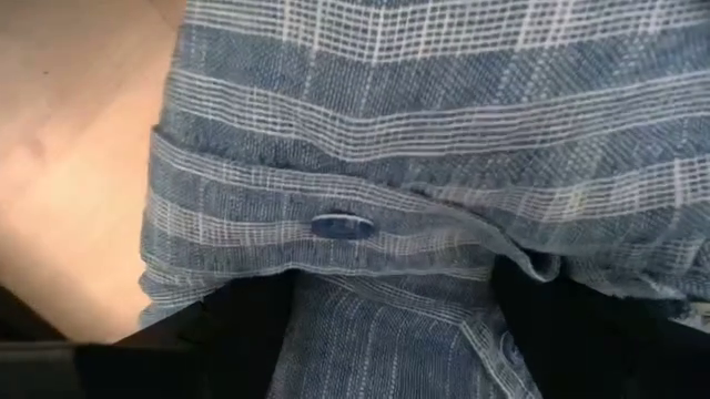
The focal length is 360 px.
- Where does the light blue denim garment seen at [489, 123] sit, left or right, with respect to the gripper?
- right
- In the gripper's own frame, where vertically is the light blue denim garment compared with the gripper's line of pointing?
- 2 inches up
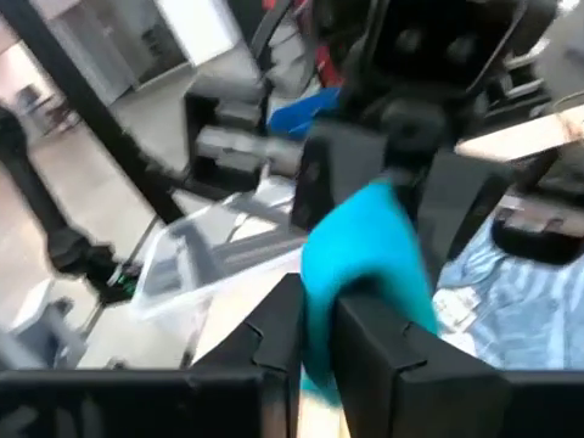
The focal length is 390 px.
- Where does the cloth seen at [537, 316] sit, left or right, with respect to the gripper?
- right
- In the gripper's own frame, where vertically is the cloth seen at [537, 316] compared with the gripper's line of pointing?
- 6 inches down
